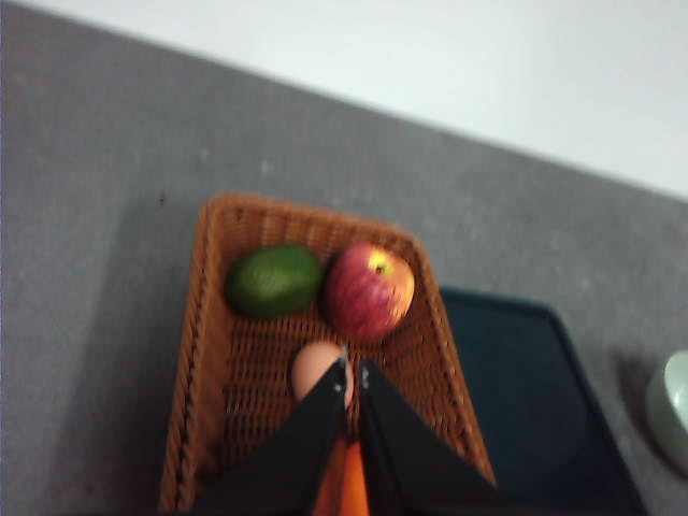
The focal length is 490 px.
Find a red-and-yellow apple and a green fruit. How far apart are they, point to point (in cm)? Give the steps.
Red-and-yellow apple: at (369, 284), depth ≈ 36.6 cm
Green fruit: at (273, 282), depth ≈ 35.6 cm
Difference in the image plane ≈ 7.0 cm
Depth difference = 36.6 - 35.6 = 1.0 cm
Total distance = √(difference in the image plane² + depth difference²) = √(7.0² + 1.0²) = 7.1 cm
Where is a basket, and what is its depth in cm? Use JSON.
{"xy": [232, 395], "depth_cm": 34.2}
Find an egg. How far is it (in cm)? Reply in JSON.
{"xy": [316, 355], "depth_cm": 34.6}
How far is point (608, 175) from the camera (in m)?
0.883
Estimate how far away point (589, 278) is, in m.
0.633
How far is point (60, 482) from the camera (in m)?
0.282
